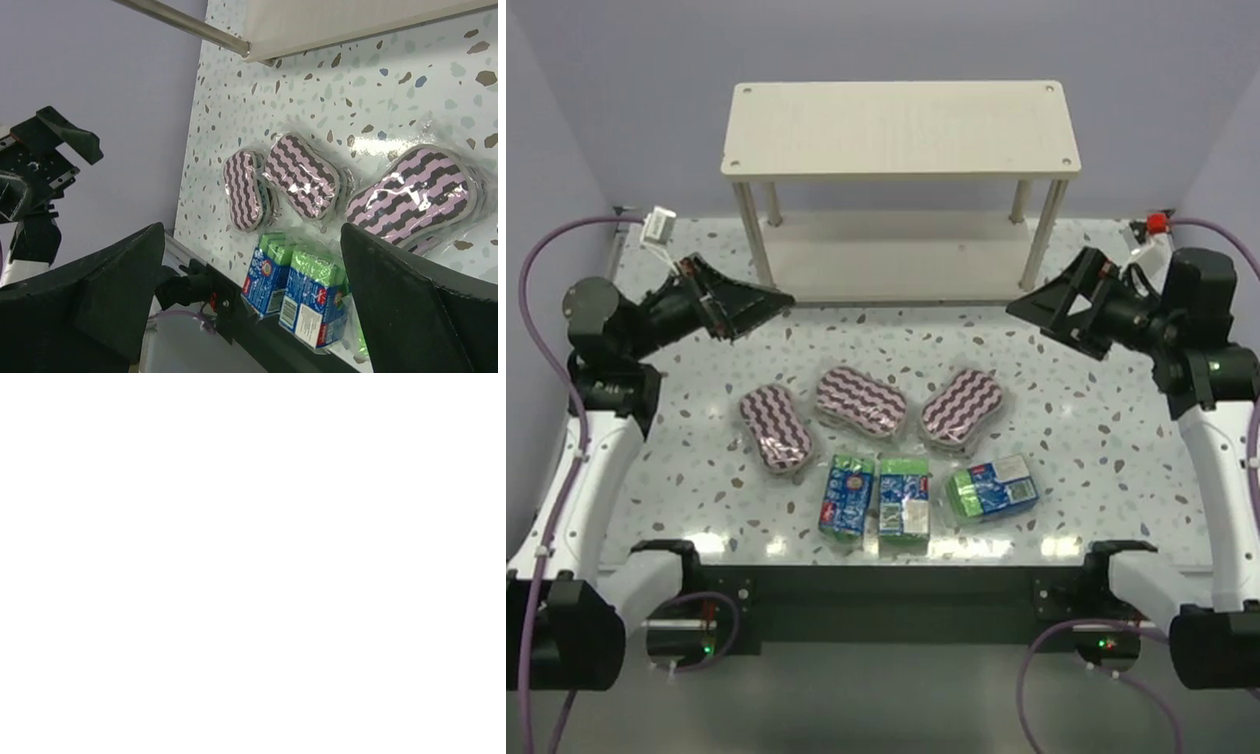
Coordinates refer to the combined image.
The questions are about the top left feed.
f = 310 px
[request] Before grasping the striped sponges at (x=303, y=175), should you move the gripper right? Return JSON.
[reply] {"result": true}
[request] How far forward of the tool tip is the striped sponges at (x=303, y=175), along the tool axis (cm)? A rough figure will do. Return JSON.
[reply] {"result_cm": 23}
